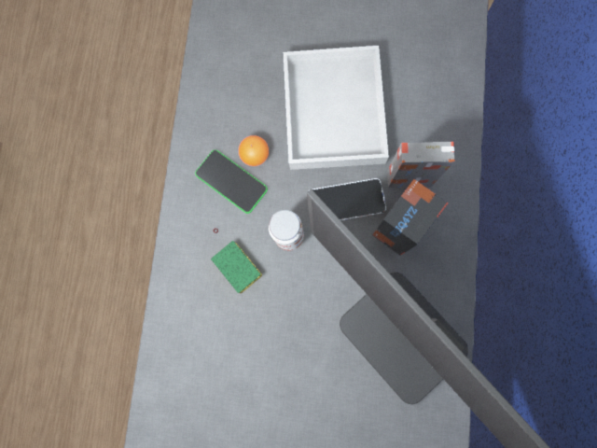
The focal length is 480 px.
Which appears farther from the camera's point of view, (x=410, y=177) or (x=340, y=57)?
(x=340, y=57)

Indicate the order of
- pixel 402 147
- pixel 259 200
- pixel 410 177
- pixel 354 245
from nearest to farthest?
pixel 354 245
pixel 402 147
pixel 410 177
pixel 259 200

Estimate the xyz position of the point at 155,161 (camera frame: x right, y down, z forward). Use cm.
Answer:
(-58.4, -25.3, 197.7)

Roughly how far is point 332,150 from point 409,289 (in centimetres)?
33.2

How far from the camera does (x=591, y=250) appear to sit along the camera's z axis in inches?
34.00

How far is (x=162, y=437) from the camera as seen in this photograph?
957 mm

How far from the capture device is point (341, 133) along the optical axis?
104.4 cm

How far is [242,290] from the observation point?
970 millimetres

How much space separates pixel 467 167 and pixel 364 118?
0.797 ft

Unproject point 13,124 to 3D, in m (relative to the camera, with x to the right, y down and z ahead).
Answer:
(-1.195, -0.417, 2.032)

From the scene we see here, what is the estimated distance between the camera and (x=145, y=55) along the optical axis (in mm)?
2059

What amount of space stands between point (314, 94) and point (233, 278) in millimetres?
436

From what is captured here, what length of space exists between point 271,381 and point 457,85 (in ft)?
2.422

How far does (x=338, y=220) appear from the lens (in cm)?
59.6

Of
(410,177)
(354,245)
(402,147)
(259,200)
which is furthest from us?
(259,200)

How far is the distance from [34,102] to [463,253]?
1.884m

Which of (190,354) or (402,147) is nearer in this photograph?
(402,147)

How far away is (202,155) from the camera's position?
105.2cm

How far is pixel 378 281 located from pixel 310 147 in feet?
1.540

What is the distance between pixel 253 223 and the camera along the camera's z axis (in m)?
1.022

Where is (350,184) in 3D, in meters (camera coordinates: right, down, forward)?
(0.109, -0.083, 1.018)

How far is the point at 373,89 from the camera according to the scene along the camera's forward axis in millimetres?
1057

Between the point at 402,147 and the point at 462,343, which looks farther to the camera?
the point at 462,343
